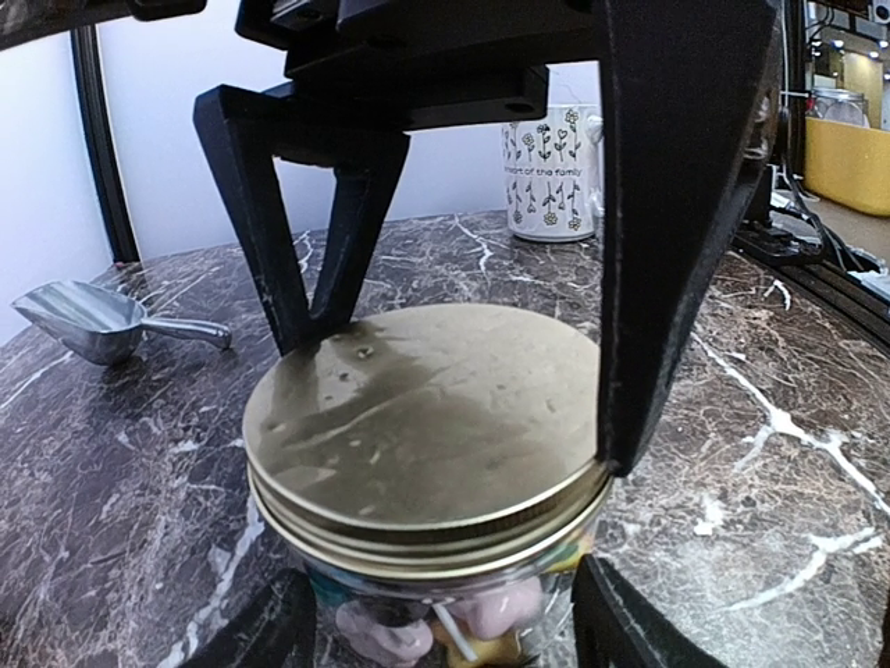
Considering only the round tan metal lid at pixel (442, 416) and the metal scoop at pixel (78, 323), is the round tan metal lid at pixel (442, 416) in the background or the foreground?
the foreground
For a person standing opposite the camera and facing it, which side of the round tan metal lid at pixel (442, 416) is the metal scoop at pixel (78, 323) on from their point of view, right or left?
right
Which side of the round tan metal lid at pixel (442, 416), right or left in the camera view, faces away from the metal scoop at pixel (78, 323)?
right
